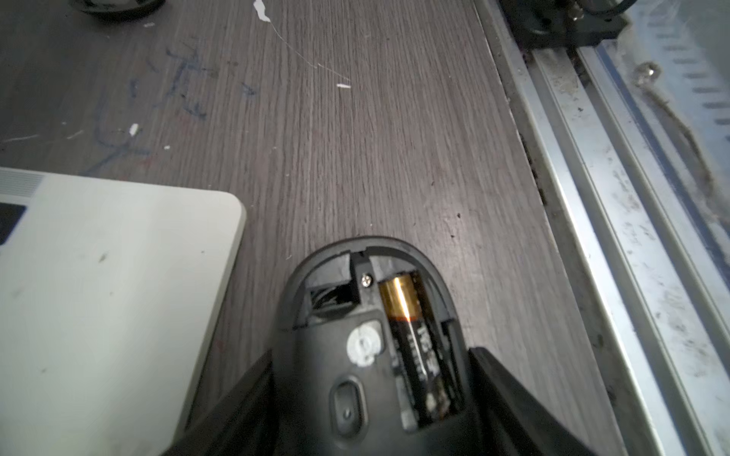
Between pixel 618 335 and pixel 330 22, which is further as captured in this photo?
pixel 330 22

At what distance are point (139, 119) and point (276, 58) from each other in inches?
3.20

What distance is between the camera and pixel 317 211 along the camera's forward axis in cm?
12.1

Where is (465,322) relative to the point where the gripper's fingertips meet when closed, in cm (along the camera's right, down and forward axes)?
(3.9, -1.0, 1.1)

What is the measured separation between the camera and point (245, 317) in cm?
10.3

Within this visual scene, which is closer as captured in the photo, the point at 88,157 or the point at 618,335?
the point at 618,335

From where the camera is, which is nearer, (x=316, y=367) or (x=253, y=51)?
(x=316, y=367)

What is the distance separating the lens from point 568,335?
10.6cm

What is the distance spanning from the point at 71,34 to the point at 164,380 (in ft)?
0.685

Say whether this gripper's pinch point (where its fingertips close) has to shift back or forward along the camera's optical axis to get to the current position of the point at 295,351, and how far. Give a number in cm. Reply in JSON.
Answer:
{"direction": "back", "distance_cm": 2.0}

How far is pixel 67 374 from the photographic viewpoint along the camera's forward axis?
3.56 inches

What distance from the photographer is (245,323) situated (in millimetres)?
102

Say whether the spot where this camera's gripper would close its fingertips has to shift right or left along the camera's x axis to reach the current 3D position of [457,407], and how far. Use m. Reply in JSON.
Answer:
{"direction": "right", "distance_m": 0.025}

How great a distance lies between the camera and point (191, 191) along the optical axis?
11.6 centimetres

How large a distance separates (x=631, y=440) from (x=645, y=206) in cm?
9.8

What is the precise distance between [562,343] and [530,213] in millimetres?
55

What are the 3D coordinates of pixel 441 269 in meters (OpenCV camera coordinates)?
(0.031, 0.021, 0.114)

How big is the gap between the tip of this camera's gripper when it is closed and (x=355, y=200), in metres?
0.066

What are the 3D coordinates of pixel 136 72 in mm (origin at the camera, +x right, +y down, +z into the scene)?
(-138, -80, 149)

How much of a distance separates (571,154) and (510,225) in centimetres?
5.6

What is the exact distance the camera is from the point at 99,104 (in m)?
0.139

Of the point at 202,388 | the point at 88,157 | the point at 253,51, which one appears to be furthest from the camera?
the point at 253,51

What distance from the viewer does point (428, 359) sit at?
7.8cm

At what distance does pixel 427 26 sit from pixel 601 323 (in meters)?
0.186

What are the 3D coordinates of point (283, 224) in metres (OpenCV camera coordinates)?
(-0.041, 0.002, 0.118)

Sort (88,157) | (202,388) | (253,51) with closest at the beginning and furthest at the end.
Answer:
(202,388) < (88,157) < (253,51)

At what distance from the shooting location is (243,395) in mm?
73
